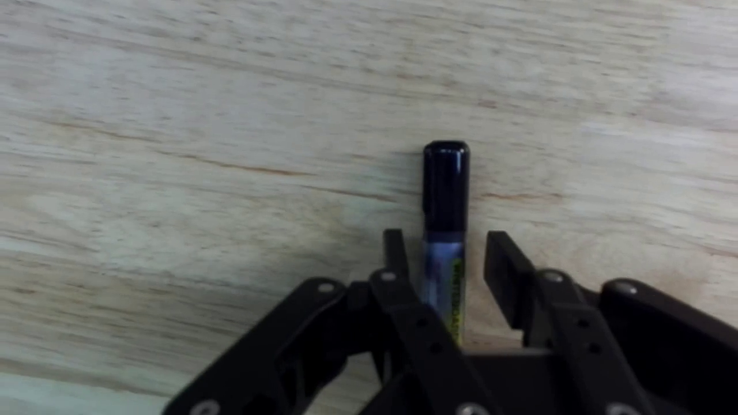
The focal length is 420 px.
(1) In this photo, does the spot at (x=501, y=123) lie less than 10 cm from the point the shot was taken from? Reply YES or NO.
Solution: NO.
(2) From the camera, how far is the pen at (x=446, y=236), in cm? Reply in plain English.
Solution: Looks like 16.2 cm.
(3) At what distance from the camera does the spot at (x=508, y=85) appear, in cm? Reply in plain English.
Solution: Looks like 17.3 cm.
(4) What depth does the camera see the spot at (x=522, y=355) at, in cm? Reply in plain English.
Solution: The depth is 9.6 cm.
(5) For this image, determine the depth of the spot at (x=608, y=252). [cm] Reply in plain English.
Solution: The spot at (x=608, y=252) sits about 18.0 cm away.
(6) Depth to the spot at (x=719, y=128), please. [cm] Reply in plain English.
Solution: The camera is 17.5 cm from the spot at (x=719, y=128).
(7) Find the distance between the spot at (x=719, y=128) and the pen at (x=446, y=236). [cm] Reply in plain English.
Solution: I get 12.4 cm.
